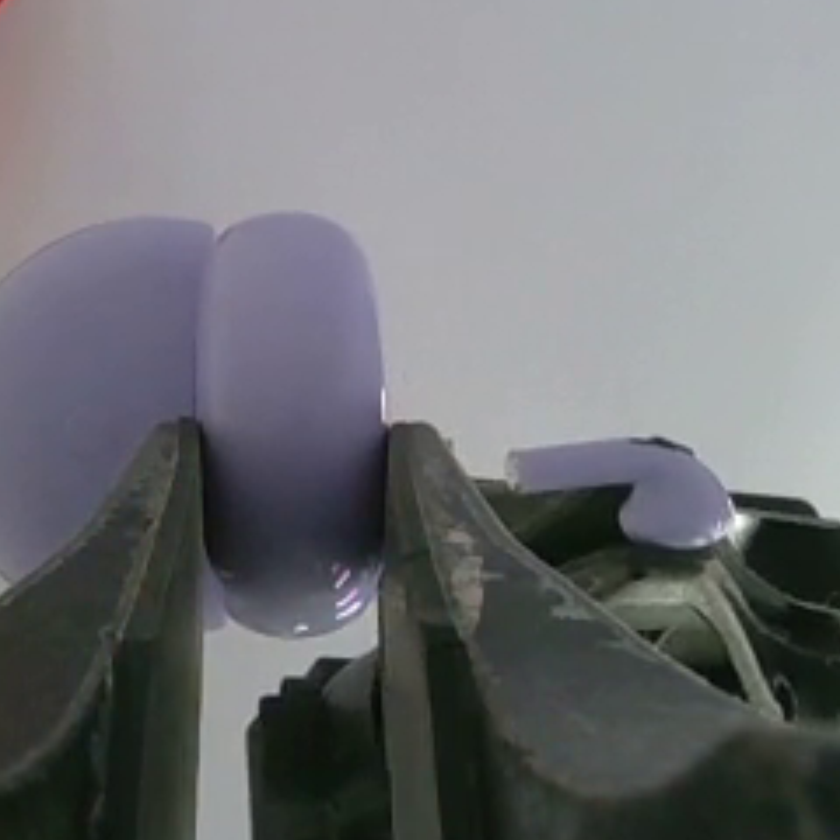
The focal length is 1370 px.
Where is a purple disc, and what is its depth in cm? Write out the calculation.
Location: (288, 316)
Endpoints: (290, 215), (290, 635)
Size in the image = 635 - 215 = 420 px
True size ≈ 4.5 cm
Depth = focal length × true size / size in the image = 1370 × 4.5 / 420 = 14.7 cm
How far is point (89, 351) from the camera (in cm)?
15.9
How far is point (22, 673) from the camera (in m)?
0.081
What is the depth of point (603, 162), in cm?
87.1
